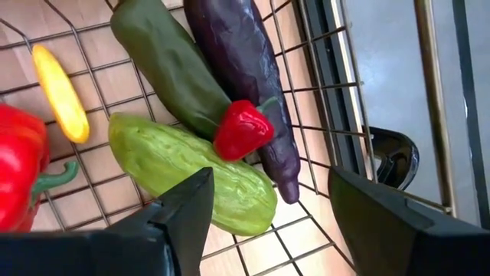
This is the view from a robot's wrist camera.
**Question:** If the eggplant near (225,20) is tapped gently on its right side as the camera sees it, so it shifts a bit, are the yellow chilli and the eggplant further apart or closer together afterwards?
**Answer:** closer together

**Question:** Suppose the yellow chilli slid a tiny bit right within the picture. Would its on-screen distance from the eggplant grow?
**Answer:** no

**Question:** In a NumPy image array indexed as img[row, col] with row 0 at the top, is the row index of the yellow chilli smaller than that of the eggplant?
**Answer:** no

**Question:** Taking image rows numbered from the bottom, is the row of the eggplant minus the row of the yellow chilli negative or positive?
**Answer:** positive

